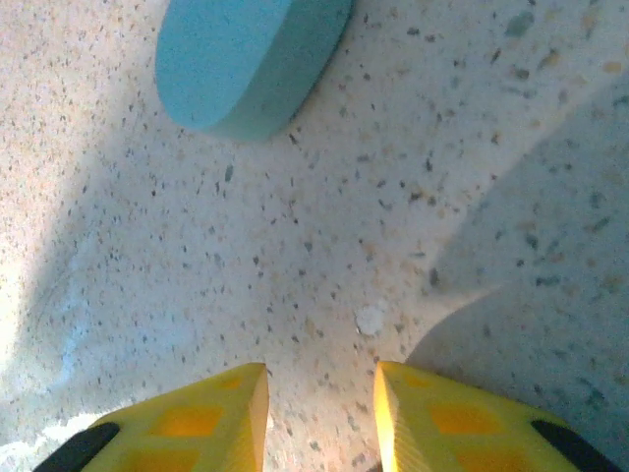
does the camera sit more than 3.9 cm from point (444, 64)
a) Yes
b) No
a)
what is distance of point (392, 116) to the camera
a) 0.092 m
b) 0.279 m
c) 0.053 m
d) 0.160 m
a)
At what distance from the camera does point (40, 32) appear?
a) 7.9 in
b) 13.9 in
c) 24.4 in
a)
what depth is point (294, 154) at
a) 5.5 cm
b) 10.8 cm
b)
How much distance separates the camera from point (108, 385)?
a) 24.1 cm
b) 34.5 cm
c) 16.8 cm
c)
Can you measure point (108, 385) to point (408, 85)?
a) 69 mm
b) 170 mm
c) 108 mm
b)
